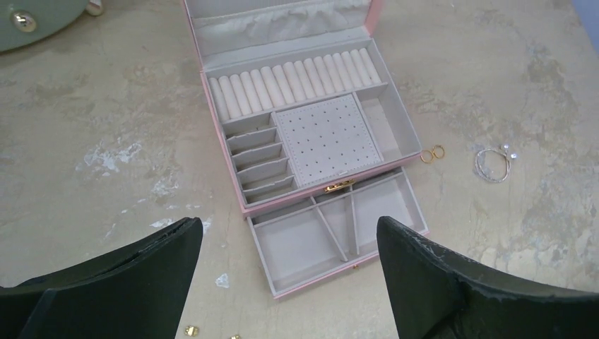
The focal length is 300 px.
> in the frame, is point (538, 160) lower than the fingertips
no
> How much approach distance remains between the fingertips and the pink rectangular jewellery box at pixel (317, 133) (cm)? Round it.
19
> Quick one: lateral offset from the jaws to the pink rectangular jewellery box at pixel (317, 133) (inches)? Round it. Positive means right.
1
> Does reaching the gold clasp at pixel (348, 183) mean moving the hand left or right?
right
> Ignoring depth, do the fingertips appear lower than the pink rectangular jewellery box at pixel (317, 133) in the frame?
yes
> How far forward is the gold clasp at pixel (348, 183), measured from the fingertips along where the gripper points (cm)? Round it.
15
